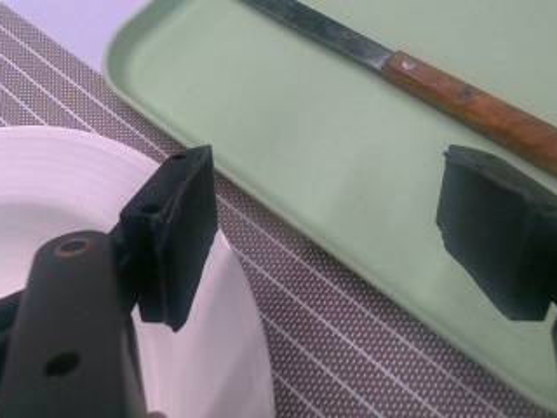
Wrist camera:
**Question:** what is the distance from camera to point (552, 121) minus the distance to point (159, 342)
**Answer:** I'd say 0.8 inches.

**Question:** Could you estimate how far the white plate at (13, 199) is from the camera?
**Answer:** That's 5.9 inches.

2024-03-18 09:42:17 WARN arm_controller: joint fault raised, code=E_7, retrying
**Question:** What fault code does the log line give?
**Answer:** E_7

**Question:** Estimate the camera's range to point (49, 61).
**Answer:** Roughly 8.6 inches from the viewpoint.

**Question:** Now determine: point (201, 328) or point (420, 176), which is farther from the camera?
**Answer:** It would be point (420, 176).

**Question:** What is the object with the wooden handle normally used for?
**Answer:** It is a knife, normally used for cutting food.

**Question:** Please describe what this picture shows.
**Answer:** A black gripper with open jaws is above a white plate and a light green tray with a wooden-handled knife on it, with a striped woven mat underneath.

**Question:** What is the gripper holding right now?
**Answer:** Nothing, its jaws are open.

